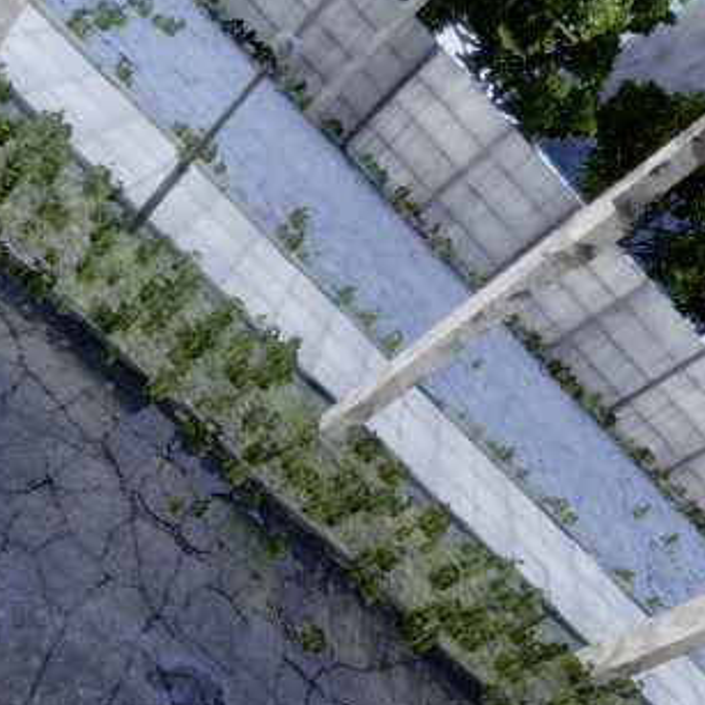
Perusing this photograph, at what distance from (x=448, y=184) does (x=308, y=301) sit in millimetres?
10394

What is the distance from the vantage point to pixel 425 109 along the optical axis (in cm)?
2157

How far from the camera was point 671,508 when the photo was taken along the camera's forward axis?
966 inches

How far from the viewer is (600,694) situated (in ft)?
38.3

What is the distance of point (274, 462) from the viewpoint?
9.48 meters

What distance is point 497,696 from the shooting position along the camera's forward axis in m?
9.67

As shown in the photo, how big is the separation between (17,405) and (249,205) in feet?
26.8

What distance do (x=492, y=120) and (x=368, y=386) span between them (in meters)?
13.5

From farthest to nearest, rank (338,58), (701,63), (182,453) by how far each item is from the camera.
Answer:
1. (701,63)
2. (338,58)
3. (182,453)

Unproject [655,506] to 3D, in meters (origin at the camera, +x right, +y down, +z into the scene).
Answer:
(8.78, 4.62, 22.79)

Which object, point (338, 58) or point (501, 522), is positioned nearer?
point (501, 522)

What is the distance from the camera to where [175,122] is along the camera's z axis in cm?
1352

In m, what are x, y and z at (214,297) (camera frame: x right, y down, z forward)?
(-2.13, -0.81, 10.97)

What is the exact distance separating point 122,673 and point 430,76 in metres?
18.9

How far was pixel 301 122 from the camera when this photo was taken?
2049 centimetres

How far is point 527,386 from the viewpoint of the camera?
20.8 meters

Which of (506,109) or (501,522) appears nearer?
(501,522)

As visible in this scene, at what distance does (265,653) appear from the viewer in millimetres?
7278

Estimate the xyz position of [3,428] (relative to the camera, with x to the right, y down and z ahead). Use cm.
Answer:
(-324, 71, 641)

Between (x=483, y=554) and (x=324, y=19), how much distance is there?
1543 cm

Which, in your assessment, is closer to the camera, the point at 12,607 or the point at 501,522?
the point at 12,607

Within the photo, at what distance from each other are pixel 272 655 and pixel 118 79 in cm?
1025

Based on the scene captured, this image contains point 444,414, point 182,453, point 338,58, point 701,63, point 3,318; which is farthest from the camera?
point 701,63
